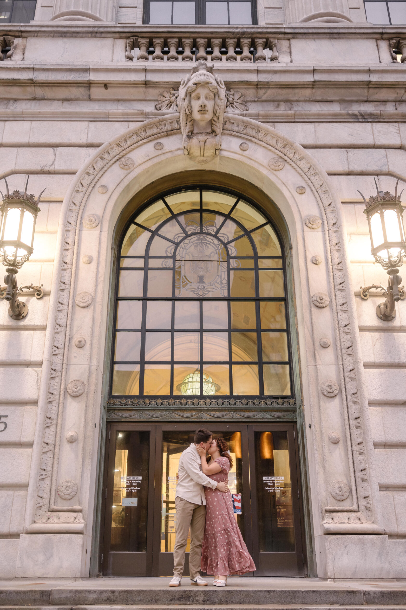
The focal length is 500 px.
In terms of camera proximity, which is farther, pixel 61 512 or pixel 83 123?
pixel 83 123

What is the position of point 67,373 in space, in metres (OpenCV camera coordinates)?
(-2.31, 1.16, 8.57)

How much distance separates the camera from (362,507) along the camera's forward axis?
7.77 metres

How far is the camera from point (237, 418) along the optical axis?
9152mm

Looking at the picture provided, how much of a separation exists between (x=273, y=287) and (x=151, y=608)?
6.49 meters

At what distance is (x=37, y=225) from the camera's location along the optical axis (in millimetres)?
9668

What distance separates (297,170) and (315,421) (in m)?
4.95

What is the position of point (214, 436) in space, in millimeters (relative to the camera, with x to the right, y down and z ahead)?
(197, 2346, 8998)

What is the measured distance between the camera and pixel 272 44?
37.3 ft

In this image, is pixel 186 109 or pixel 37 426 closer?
pixel 37 426

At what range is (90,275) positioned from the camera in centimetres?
925

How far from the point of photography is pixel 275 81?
34.9 ft

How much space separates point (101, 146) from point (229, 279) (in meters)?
3.73

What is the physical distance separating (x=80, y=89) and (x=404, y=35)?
7.20 metres

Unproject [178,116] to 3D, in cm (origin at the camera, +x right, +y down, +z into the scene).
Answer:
(-50, -390, 1050)

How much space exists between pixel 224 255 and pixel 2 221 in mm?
4345

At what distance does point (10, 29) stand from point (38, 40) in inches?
24.9

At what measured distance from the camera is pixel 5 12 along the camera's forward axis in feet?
41.5

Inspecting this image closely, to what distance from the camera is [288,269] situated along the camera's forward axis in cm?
1025

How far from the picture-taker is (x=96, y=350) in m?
8.79

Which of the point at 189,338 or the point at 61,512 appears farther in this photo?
the point at 189,338
